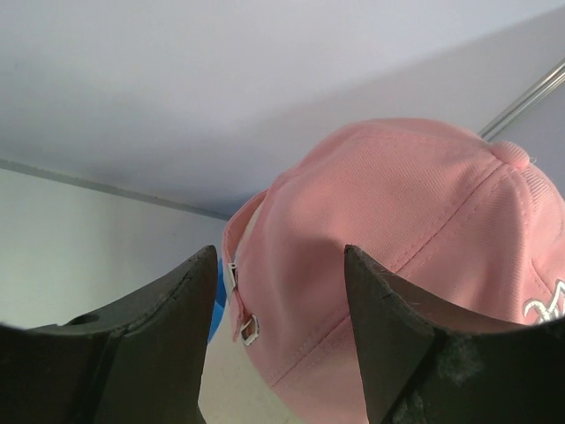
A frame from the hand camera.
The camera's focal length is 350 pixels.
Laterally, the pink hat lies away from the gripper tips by 87 millimeters right.
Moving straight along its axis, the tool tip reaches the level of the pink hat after 27 millimeters.
